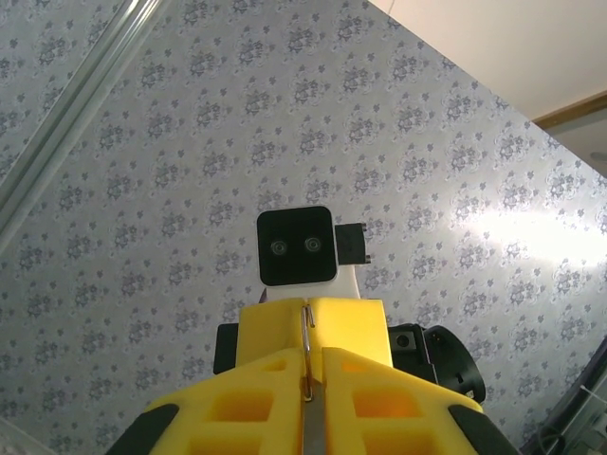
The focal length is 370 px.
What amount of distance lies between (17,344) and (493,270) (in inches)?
34.18

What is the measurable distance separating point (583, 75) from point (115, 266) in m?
2.92

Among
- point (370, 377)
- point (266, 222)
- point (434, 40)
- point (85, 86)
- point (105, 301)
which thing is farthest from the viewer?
point (434, 40)

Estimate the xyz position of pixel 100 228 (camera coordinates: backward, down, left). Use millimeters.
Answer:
(-655, 1, 368)

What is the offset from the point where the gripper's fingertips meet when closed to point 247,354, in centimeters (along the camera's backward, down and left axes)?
(-2.1, 0.4, 2.0)

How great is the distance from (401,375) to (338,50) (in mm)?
656

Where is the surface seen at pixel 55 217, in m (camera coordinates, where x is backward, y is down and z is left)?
(-0.651, -0.019, 0.447)

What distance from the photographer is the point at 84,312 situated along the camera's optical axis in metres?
0.66

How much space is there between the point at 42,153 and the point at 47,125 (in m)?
0.05

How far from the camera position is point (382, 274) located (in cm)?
66.4

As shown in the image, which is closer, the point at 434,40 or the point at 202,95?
the point at 202,95

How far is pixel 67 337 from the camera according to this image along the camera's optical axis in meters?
0.67

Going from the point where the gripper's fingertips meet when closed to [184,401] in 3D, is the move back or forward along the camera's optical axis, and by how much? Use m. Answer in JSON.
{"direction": "back", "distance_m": 0.028}

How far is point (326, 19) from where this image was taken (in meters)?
0.63

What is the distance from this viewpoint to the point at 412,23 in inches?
101.19

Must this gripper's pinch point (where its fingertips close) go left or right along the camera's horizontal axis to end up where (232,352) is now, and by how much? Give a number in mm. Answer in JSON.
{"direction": "left", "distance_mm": 36}

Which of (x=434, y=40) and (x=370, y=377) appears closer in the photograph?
(x=370, y=377)

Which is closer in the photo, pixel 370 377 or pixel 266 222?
pixel 370 377

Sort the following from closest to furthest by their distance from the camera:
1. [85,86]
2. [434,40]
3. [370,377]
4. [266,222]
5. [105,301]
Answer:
1. [370,377]
2. [266,222]
3. [85,86]
4. [105,301]
5. [434,40]

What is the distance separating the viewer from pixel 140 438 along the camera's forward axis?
5.5cm

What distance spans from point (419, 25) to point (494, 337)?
251.0 cm

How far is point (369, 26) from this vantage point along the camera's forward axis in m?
0.63

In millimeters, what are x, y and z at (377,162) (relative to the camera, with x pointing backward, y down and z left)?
(-650, -114, -122)

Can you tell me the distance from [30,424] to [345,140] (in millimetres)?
766

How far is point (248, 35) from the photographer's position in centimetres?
63.6

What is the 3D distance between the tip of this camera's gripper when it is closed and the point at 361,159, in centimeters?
58.6

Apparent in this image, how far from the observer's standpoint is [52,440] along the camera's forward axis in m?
0.68
